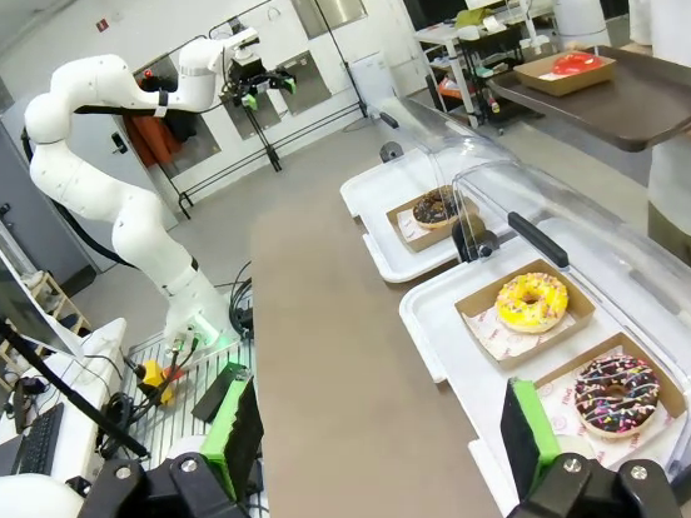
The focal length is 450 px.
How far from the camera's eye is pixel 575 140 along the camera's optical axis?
2549mm

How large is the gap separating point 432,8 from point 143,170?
2943mm

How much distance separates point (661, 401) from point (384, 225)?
0.61 meters

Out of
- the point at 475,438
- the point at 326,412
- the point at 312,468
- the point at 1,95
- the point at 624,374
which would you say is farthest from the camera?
the point at 1,95

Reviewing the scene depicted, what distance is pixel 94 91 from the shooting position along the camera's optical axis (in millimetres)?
912

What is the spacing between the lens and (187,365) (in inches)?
40.79

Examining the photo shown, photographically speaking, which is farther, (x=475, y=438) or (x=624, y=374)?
(x=475, y=438)

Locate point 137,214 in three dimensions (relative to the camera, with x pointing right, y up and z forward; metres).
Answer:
(-0.452, 0.097, 0.913)

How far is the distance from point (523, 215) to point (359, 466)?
0.34 m

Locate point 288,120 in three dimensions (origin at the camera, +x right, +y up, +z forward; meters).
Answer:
(-0.535, 1.288, 4.088)

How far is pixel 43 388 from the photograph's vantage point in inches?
44.48

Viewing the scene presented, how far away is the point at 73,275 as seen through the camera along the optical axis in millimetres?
3966

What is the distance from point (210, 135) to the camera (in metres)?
3.99

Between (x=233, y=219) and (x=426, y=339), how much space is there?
10.130 ft

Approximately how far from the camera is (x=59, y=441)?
0.90 metres

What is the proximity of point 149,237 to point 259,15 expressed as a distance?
3396 millimetres

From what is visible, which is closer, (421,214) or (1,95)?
(421,214)

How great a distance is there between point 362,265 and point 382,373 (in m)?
0.27

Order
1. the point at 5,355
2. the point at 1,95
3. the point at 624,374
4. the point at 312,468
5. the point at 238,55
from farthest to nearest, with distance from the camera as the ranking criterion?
the point at 1,95, the point at 5,355, the point at 238,55, the point at 312,468, the point at 624,374

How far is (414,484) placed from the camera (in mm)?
452

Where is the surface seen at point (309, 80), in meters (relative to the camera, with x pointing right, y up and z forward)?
(-0.335, 1.638, 3.957)

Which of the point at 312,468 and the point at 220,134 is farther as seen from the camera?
the point at 220,134

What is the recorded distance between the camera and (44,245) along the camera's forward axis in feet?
12.30
